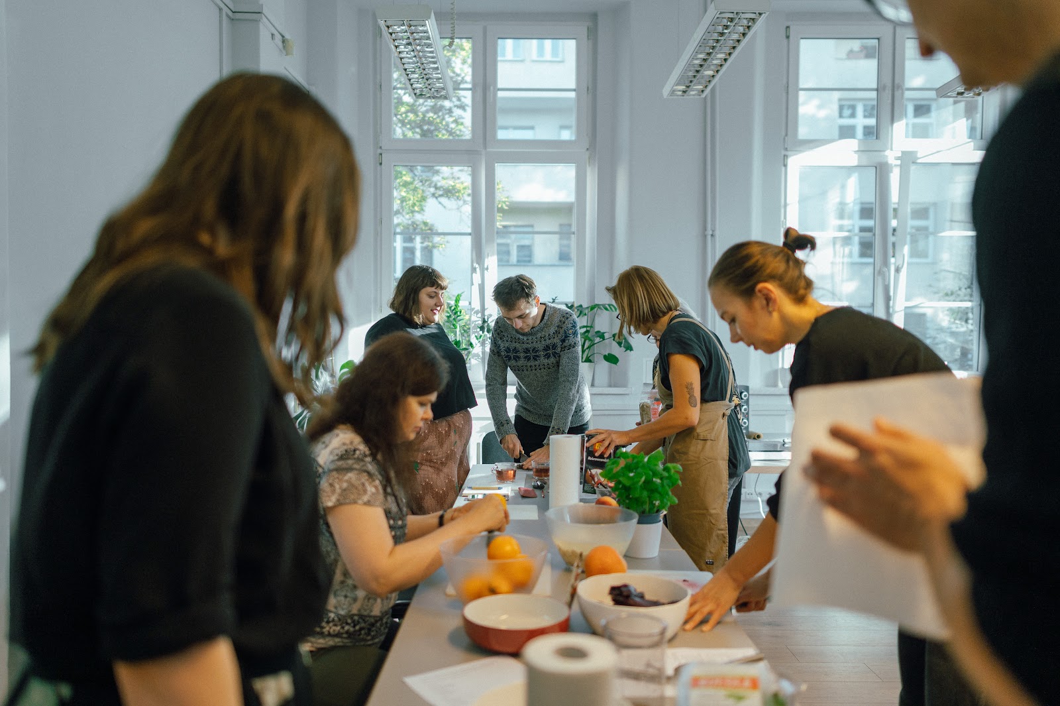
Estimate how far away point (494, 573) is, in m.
1.665
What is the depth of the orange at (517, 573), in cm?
167.8
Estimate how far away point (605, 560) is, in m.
1.774
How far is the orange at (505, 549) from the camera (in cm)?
175.0
